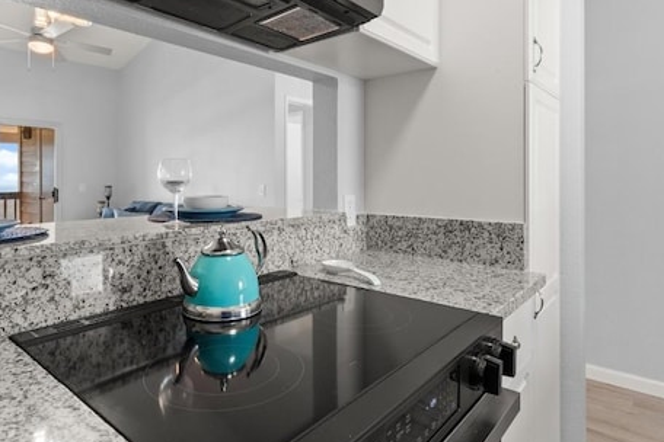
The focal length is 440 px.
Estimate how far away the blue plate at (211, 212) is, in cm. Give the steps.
Opposite edges: (179, 212), (242, 210)
True span: about 18.9 cm
Apparent span = sqrt((242 - 179)^2 + (212 - 210)^2) = 63 px
Distance = focal length * true span / apparent span = 440 * 18.9 / 63 = 132.0 cm
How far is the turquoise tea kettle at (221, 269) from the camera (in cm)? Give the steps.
Opposite edges: (221, 231), (221, 322)
True span: about 19.1 cm
Apparent span = 322 - 231 = 91 px
Distance = focal length * true span / apparent span = 440 * 19.1 / 91 = 92.4 cm
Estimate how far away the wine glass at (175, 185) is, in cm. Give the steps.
Opposite edges: (174, 158), (174, 229)
True span: about 21.0 cm
Apparent span = 229 - 158 = 71 px
Distance = focal length * true span / apparent span = 440 * 21.0 / 71 = 130.1 cm
